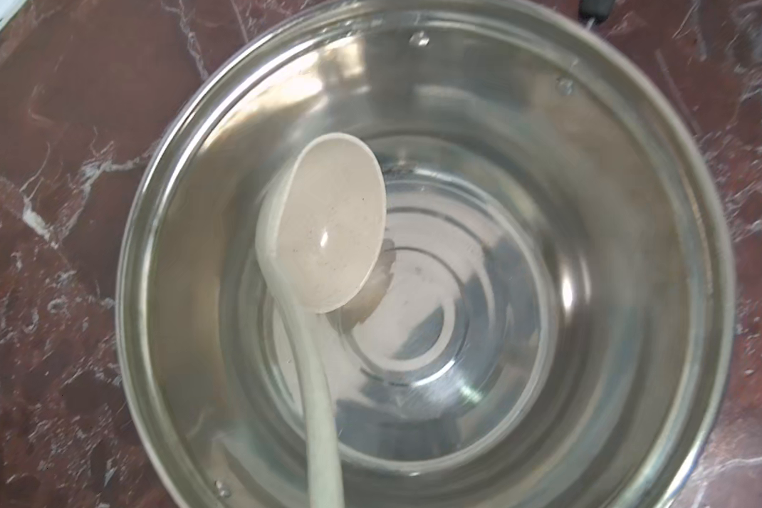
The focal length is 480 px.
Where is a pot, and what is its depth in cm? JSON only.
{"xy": [528, 345], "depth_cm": 30.0}
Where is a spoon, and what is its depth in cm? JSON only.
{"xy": [320, 226], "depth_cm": 25.6}
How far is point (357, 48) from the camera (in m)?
0.24
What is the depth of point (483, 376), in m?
0.30
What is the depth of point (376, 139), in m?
0.29
